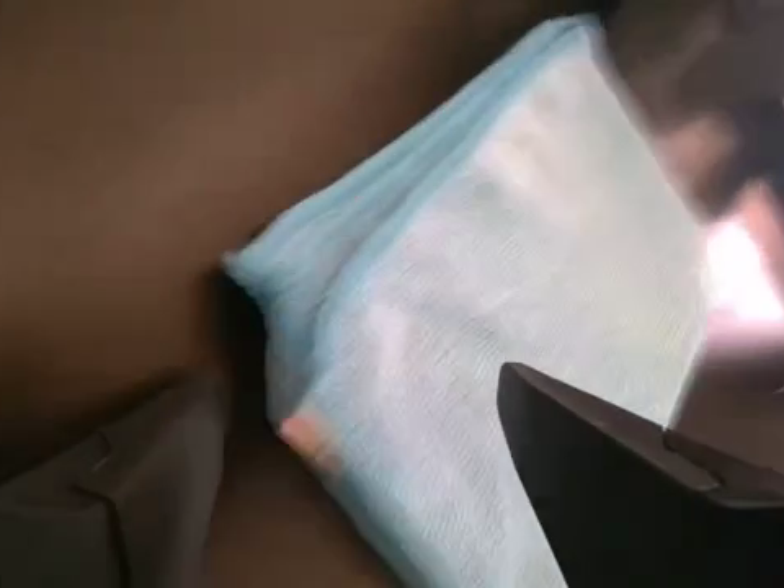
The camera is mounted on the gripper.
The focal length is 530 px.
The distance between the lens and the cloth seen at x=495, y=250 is 0.162 m.
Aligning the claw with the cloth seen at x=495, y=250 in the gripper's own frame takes 0.044 m right and 0.014 m up.
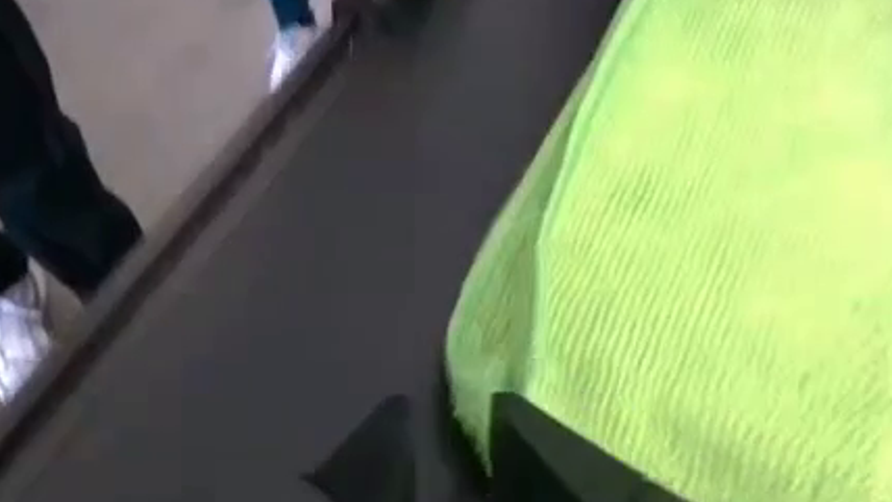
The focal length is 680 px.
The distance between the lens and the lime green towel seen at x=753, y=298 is 0.156 m.
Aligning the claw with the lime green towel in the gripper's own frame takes 0.075 m right and 0.002 m up.
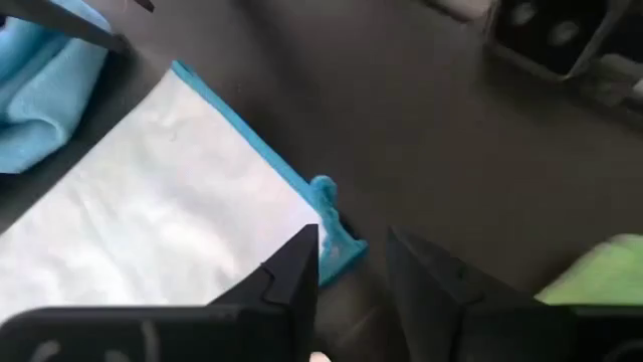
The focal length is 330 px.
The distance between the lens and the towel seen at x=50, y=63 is 0.222 m.
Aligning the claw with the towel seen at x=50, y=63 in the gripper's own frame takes 0.200 m left and 0.058 m up.
